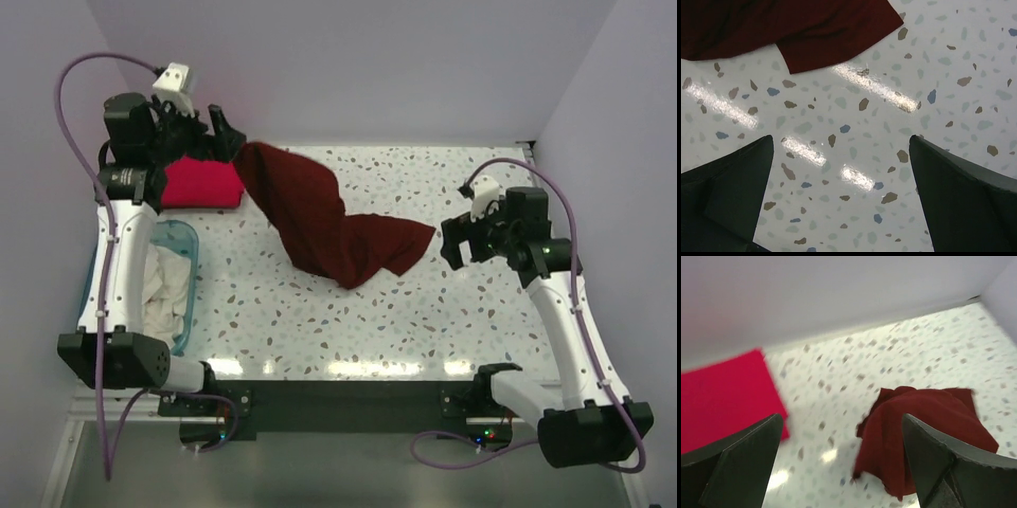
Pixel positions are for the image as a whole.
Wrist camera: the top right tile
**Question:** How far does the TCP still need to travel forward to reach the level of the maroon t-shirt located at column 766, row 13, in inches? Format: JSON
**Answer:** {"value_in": 9.6}

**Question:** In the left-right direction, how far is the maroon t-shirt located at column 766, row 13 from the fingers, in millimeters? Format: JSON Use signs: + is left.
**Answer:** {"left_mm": 109}

